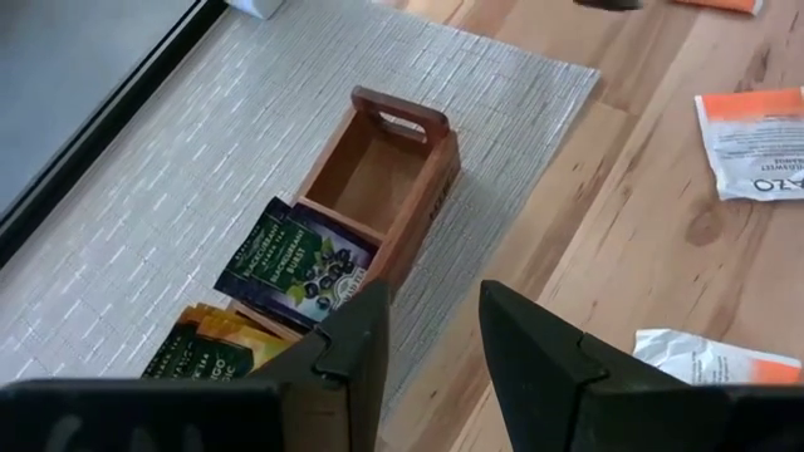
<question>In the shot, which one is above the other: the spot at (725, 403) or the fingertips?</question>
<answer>the fingertips</answer>
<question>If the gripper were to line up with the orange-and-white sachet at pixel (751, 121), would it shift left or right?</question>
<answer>right</answer>
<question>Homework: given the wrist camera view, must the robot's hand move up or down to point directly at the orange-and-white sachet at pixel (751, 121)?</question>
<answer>up</answer>
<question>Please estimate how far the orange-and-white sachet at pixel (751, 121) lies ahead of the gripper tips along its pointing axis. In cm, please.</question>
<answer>18.7</answer>
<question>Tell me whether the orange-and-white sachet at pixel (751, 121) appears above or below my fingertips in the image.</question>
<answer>above</answer>
